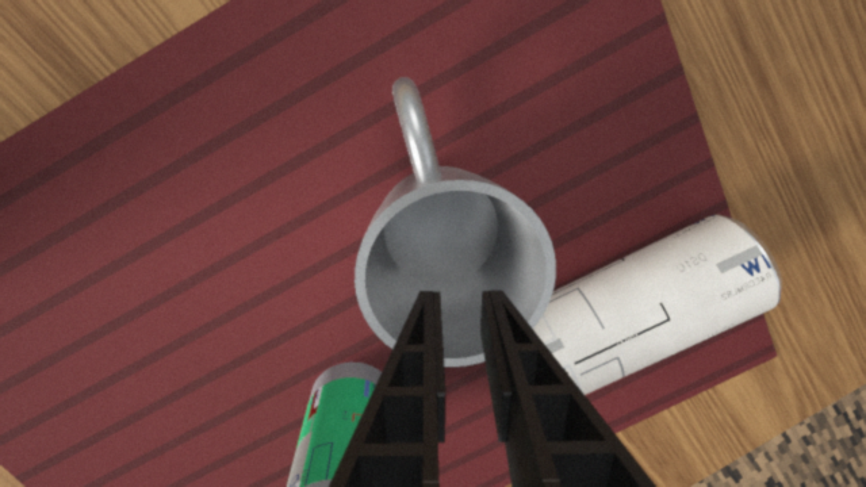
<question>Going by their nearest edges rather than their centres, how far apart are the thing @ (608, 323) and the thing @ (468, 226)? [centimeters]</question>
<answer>1.5</answer>
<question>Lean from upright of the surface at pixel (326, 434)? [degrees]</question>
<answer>0</answer>
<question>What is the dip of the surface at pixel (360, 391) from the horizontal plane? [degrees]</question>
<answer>90</answer>
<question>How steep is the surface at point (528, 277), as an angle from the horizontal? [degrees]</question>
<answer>85</answer>
